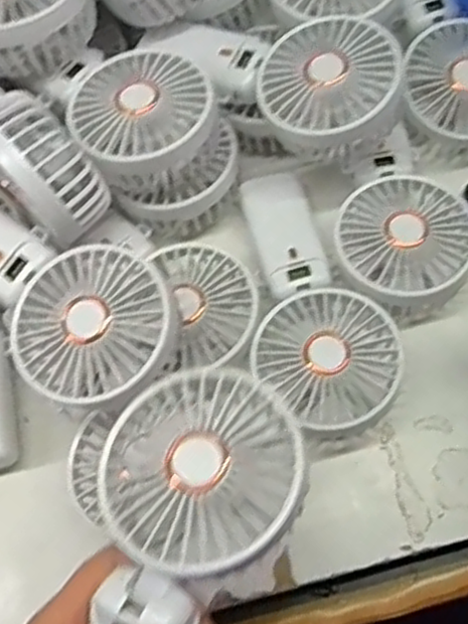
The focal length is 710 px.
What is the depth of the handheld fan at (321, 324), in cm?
43.6
